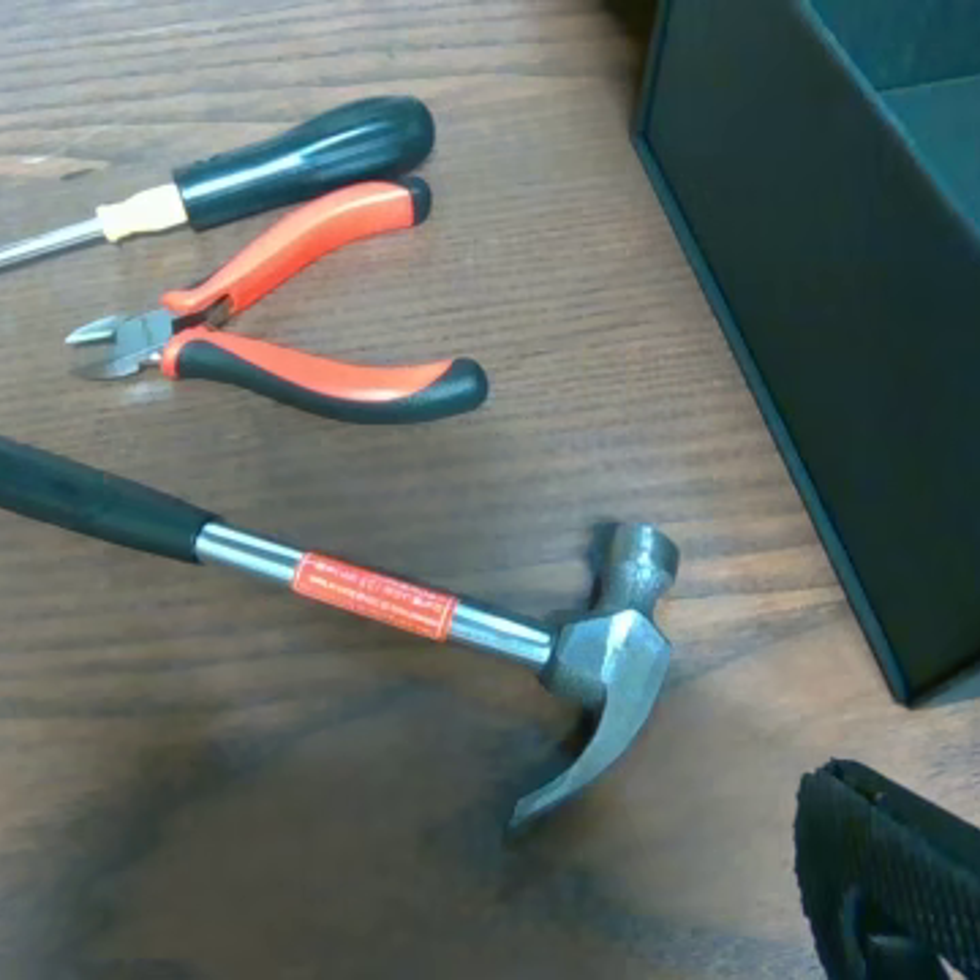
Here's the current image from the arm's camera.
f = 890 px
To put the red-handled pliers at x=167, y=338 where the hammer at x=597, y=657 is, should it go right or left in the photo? right
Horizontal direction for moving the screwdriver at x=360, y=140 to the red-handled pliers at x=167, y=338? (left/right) left
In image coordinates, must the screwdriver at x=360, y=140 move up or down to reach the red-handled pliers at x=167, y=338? down
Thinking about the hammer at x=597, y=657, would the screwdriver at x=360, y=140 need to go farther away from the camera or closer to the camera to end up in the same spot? closer
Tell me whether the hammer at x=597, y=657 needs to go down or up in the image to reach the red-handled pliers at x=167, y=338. up
